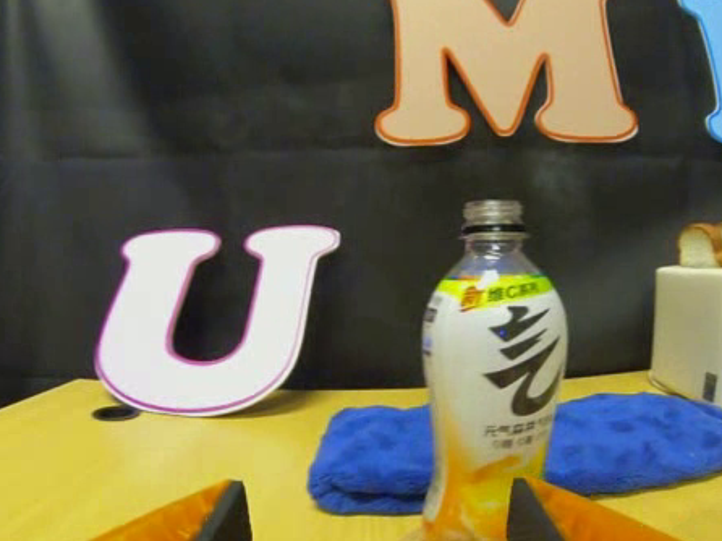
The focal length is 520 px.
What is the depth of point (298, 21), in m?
0.691
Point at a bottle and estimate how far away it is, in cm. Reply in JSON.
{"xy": [494, 336], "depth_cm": 19.4}
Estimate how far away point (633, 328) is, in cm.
71.3
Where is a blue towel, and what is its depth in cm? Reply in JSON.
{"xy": [632, 441], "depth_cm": 35.1}
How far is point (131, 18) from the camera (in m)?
0.707
